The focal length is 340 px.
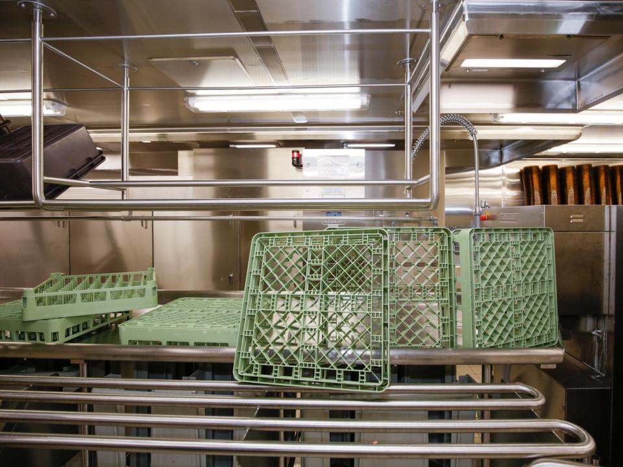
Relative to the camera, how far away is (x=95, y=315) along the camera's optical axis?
117 cm

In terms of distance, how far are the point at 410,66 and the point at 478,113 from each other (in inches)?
19.8

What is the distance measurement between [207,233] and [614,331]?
310 cm

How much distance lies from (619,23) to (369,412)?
55.6 inches

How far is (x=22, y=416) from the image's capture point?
2.21ft

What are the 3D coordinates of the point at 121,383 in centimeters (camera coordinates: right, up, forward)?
(-44, -35, 79)

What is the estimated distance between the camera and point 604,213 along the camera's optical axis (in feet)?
5.66

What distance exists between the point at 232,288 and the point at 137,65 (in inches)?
86.3

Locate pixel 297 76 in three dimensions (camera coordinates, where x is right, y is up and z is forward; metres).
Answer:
(-0.07, 0.83, 1.80)

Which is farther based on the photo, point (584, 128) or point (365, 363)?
point (584, 128)

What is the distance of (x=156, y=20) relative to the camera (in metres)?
1.29

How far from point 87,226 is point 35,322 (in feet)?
9.25

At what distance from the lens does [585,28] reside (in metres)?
1.09

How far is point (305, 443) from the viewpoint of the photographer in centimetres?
62

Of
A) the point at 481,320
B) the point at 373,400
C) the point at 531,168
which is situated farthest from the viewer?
the point at 531,168

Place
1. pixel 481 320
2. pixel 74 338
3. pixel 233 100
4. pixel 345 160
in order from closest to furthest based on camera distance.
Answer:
1. pixel 481 320
2. pixel 74 338
3. pixel 233 100
4. pixel 345 160

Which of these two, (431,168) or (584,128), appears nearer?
(431,168)

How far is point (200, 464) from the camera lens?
0.90 metres

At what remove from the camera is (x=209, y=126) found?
290 centimetres

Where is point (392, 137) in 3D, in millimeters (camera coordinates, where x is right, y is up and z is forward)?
(696, 824, 2902)

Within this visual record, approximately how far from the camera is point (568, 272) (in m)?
1.74

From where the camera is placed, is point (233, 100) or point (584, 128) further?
point (584, 128)

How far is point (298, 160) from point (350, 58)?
1.76 m
